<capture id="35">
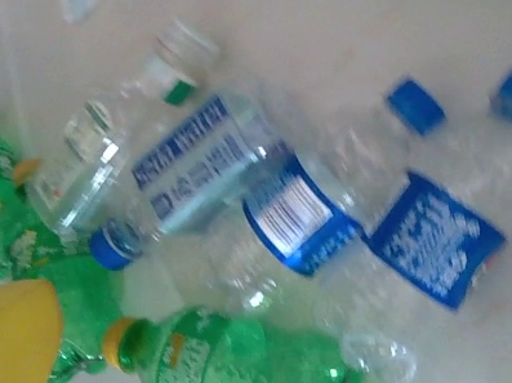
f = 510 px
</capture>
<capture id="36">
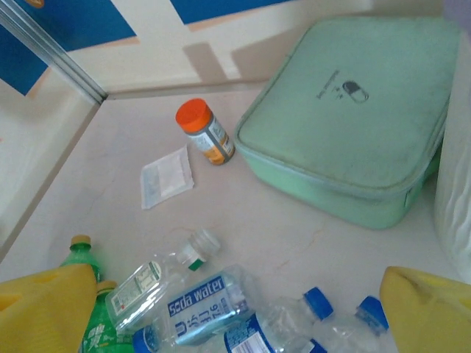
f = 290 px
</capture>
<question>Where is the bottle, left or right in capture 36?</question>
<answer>left</answer>
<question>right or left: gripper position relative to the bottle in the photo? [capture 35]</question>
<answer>left</answer>
